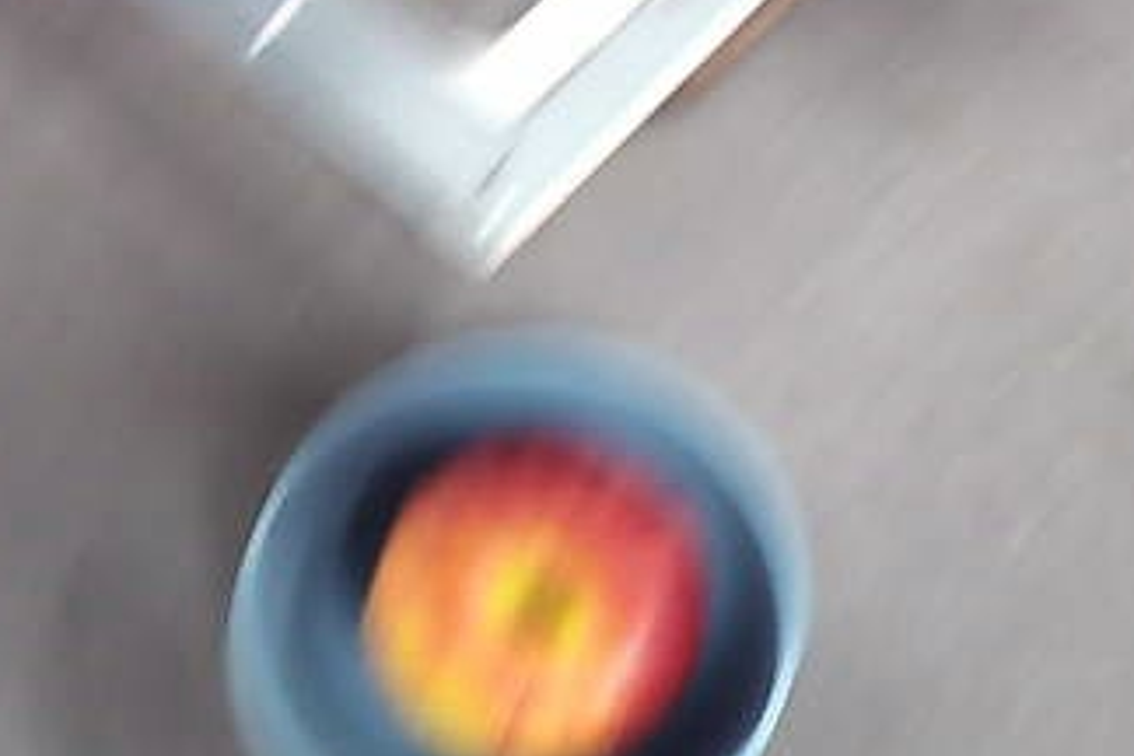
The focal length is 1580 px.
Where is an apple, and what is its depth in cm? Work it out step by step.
Pixel: (537, 586)
Edge pixels: (380, 557), (695, 662)
Span in pixels = √((695 − 380)² + (662 − 557)²) = 332 px
Physical span ≈ 7.2 cm
Depth = focal length × physical span ÷ span in pixels = 1580 × 7.2 ÷ 332 = 34.3 cm
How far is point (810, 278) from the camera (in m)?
0.420
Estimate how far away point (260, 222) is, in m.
0.431
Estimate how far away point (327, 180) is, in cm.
43.4
